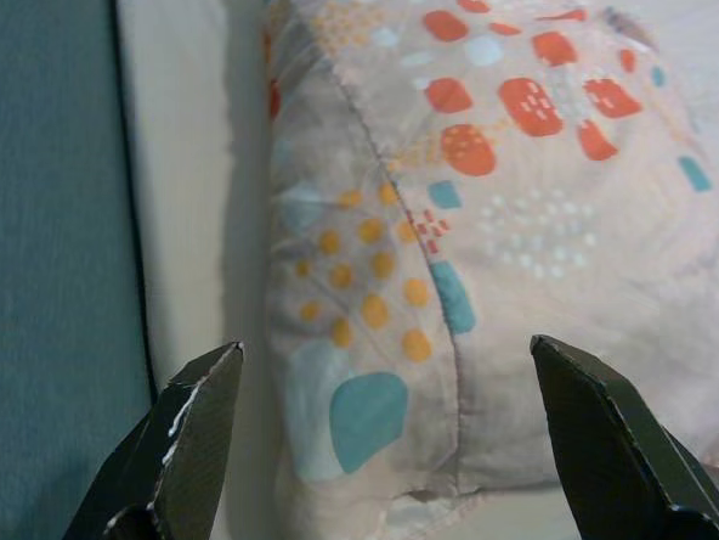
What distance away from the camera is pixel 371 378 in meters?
0.232

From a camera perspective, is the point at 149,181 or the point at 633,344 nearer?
the point at 633,344

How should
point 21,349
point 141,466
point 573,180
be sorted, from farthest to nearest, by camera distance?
point 573,180 → point 21,349 → point 141,466

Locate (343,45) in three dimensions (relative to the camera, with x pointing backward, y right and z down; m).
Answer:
(-0.345, -0.012, -0.156)

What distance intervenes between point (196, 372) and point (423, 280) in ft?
0.537

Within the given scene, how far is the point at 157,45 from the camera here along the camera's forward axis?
20.72 inches

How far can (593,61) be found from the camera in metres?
0.325

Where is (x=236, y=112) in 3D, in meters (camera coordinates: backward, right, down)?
(-0.468, -0.117, -0.149)

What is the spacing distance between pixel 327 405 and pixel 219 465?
143 mm

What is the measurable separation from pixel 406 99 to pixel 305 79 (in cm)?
9.0

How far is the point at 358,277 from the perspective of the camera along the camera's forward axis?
0.828 feet

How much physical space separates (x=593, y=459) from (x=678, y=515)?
0.065 ft

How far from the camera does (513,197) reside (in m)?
0.267

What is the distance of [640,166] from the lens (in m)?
0.288

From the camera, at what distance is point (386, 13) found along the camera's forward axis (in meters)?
0.352

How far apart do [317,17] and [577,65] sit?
0.618 feet

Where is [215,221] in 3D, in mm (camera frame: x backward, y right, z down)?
(-396, -116, -38)

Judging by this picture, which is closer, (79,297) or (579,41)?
(79,297)

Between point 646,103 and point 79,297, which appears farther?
point 646,103

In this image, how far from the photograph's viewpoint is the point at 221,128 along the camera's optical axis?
0.457 metres

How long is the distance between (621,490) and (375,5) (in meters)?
0.363

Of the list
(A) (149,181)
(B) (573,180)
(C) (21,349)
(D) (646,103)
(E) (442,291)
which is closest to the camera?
(C) (21,349)

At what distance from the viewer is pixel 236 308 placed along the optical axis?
0.351 metres
